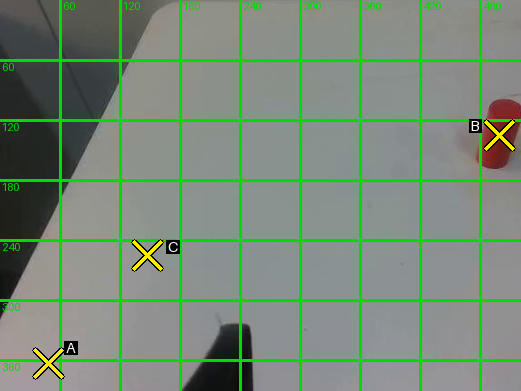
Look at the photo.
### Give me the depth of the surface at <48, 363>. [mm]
441

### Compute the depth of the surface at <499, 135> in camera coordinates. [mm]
491

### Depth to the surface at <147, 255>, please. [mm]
503

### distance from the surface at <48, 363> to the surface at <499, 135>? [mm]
419

